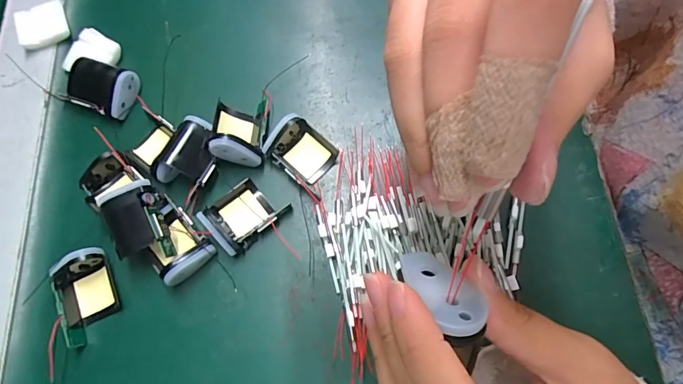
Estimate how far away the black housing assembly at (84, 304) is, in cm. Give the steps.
Opposite edges: (60, 259), (86, 344)
True size ≈ 5.6 cm
Size in pixels = √((86 - 60)² + (344 - 259)²) = 89 px
Focal length ≈ 410 px
Distance from the camera = focal length × true size / size in pixels = 410 × 5.6 / 89 = 25.8 cm
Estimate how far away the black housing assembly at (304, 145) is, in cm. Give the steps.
Opposite edges: (274, 127), (326, 173)
True size ≈ 4.8 cm
Size in pixels = √((326 - 274)² + (173 - 127)²) = 69 px
Distance from the camera = focal length × true size / size in pixels = 410 × 4.8 / 69 = 28.5 cm
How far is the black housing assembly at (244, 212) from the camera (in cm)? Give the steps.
Opposite edges: (230, 256), (289, 203)
True size ≈ 5.3 cm
Size in pixels = √((289 - 230)² + (256 - 203)²) = 79 px
Distance from the camera = focal length × true size / size in pixels = 410 × 5.3 / 79 = 27.5 cm
